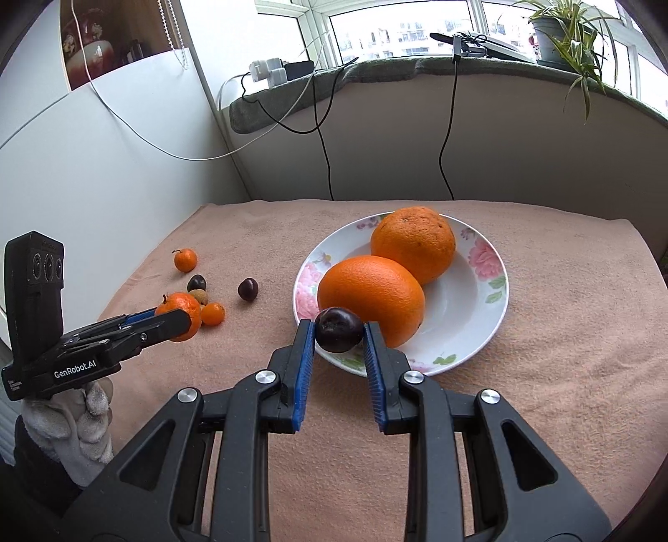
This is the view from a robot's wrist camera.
- Camera-to-spot at [375, 278] range?
- About 6.2 inches
- Check whether the distance from the camera to the oranges at [413, 242] exceeds 13 inches.
- Nope
- Which has the larger depth value, the dark plum at [338, 329] or the spot at [346, 86]?
- The spot at [346, 86]
- Which is closest to the camera between the spot at [179, 153] and the spot at [401, 304]?
- The spot at [401, 304]
- Estimate depth: the windowsill at [417, 69].
- About 11.8 inches
- Quick check: how far is the dark plum at [338, 329] from the oranges at [413, 242]?
- About 4.1 inches
- what depth is the spot at [520, 204] at
- About 10.6 inches
- Let me know the depth of the spot at [401, 138].
- About 15.6 inches
